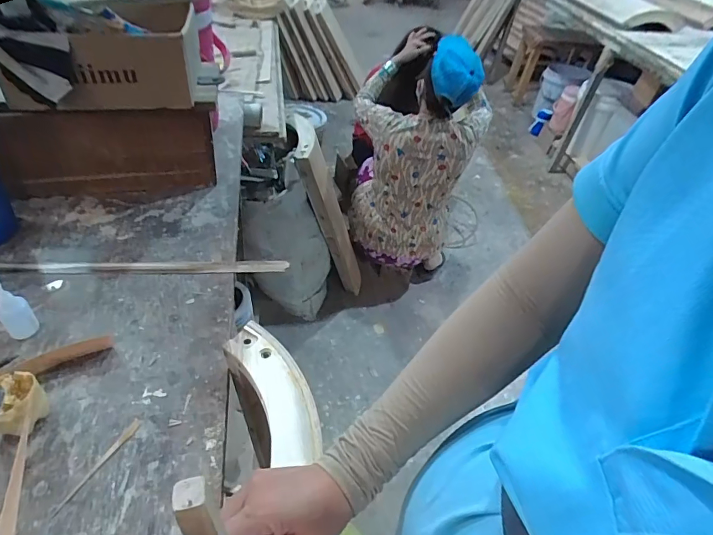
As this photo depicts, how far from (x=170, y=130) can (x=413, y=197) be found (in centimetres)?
104.6

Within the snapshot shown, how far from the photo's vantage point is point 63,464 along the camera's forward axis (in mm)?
412

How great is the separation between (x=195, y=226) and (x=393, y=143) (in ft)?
3.21

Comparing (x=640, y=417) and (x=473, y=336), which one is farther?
(x=473, y=336)

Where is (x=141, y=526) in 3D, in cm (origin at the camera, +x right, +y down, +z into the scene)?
(-20.1, 24.3, 38.5)

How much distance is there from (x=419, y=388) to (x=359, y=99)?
1557 millimetres

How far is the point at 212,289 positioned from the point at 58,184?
374 mm

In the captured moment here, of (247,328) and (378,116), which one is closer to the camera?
(247,328)

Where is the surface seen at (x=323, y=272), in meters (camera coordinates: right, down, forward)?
(-0.131, 0.018, 1.646)

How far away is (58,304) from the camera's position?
1.831 ft

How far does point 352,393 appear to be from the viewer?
4.821 feet

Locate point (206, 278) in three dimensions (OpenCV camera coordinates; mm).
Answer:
(-224, 17, 622)

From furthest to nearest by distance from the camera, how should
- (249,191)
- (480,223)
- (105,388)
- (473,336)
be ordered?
(480,223)
(249,191)
(105,388)
(473,336)

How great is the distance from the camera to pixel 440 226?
5.613ft

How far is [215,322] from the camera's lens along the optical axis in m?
0.57

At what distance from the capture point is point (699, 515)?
15.5 centimetres

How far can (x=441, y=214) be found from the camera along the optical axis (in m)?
1.69

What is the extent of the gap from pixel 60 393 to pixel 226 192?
457 mm

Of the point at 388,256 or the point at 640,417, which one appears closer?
the point at 640,417

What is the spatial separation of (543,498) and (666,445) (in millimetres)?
73

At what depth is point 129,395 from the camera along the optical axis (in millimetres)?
476

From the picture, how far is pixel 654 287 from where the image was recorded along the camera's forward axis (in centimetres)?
20.5

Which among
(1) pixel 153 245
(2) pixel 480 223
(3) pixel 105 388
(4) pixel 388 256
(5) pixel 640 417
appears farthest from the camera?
(2) pixel 480 223
